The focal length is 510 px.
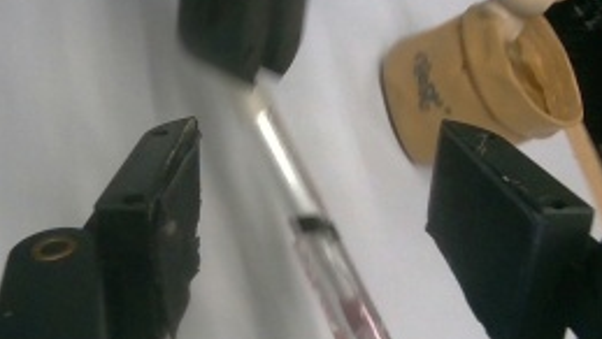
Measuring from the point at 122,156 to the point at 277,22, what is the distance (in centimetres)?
9.1

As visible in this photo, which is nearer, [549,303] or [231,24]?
[549,303]

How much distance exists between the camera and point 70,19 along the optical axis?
19.3 cm

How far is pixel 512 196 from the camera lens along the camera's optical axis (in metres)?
0.077

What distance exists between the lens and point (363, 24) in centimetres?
31.4

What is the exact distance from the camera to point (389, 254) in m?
0.258

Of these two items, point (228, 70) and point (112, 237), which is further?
point (228, 70)

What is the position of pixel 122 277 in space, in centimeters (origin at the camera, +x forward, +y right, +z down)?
(7.0, -2.5, 1.5)

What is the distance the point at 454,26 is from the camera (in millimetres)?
263

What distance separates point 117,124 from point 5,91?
4.1 cm

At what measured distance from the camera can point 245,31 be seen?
0.396ft

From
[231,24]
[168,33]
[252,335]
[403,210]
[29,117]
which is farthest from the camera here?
[403,210]

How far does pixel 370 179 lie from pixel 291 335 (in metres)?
0.095

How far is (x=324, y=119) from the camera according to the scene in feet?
0.862

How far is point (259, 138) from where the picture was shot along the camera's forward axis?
14.2cm

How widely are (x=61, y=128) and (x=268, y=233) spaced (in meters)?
0.093

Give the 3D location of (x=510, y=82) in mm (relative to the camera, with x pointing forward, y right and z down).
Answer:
(238, 96, -41)

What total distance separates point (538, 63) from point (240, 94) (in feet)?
0.703

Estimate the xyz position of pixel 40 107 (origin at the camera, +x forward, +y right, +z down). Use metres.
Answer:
(0.175, -0.094, -0.022)

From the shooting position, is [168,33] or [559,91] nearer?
[168,33]

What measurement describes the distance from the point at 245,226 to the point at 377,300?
76mm

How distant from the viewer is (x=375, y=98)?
295 millimetres

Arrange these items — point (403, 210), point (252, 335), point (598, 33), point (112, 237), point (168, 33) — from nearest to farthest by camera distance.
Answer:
point (112, 237) < point (252, 335) < point (168, 33) < point (403, 210) < point (598, 33)
